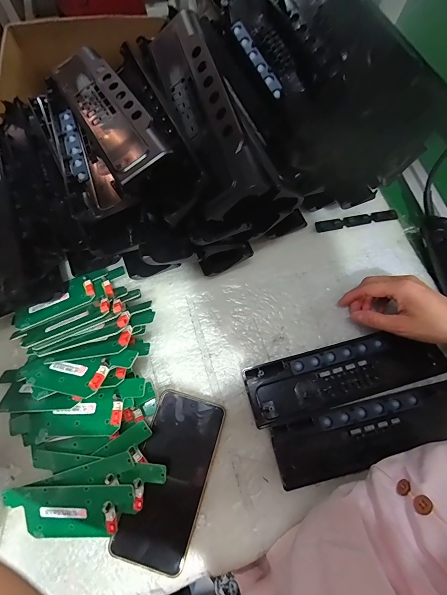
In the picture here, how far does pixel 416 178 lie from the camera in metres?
0.481

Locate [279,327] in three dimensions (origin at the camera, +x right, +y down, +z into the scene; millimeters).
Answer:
(73, 38, 394)

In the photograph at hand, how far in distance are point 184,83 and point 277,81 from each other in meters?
0.109

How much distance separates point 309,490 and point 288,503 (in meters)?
0.027

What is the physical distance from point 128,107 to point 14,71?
39.89 inches

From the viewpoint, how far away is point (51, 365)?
1.035ft

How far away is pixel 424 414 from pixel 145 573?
1.145 ft

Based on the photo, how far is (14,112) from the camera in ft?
1.331

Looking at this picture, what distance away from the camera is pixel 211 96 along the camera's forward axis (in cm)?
31.0

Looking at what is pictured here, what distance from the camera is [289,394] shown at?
14.36 inches

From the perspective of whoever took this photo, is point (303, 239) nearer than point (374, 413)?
No

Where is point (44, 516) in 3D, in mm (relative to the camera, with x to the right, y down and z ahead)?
(-182, 223, 309)

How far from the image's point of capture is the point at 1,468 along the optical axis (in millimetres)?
316

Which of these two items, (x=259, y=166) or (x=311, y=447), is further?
(x=311, y=447)

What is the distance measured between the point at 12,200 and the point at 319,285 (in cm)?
41.5

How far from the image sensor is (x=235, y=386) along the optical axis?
0.368 meters

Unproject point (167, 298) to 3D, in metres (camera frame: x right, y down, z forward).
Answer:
(-0.073, 0.001, 0.398)

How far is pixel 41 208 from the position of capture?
0.375 meters

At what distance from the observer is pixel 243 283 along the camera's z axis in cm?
40.9

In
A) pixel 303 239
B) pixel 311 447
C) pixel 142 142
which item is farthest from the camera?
pixel 303 239

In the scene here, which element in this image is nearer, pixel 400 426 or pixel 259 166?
pixel 259 166

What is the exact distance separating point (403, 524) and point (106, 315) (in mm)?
305

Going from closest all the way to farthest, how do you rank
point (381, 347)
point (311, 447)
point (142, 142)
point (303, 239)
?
point (142, 142)
point (311, 447)
point (381, 347)
point (303, 239)
